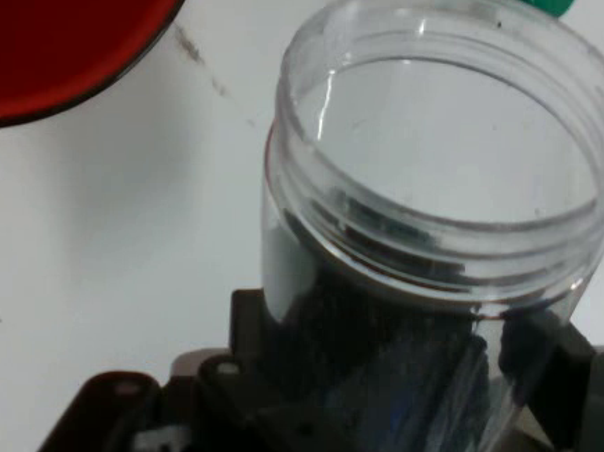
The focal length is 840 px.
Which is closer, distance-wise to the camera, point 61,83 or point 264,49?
point 61,83

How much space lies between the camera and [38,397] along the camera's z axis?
1.131ft

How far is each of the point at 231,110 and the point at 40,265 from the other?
0.108 meters

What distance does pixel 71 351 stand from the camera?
0.350 meters

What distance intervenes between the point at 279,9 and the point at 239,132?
5.7 centimetres

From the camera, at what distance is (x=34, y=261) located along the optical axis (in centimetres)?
32.5

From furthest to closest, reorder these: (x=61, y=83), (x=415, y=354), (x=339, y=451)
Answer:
(x=61, y=83), (x=415, y=354), (x=339, y=451)

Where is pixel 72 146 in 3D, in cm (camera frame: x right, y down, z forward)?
(-8.9, -3.1, 32.3)

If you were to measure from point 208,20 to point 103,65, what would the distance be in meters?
0.104

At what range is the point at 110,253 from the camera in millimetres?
349

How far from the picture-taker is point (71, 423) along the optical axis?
125 millimetres

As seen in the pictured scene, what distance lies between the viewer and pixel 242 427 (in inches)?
4.78

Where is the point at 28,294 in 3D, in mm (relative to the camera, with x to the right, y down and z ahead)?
(-108, 27, 327)

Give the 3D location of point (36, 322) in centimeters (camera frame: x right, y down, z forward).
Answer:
(-10.7, 3.9, 33.4)

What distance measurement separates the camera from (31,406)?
344mm

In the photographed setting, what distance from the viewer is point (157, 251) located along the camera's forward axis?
1.202 feet

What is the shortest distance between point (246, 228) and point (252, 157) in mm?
35

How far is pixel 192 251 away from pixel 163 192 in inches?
1.39

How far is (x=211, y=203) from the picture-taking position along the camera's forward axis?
0.380 metres

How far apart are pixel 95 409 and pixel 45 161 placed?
20.5cm

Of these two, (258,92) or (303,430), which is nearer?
(303,430)

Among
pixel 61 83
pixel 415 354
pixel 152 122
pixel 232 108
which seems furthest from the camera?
pixel 232 108

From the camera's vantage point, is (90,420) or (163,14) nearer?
(90,420)
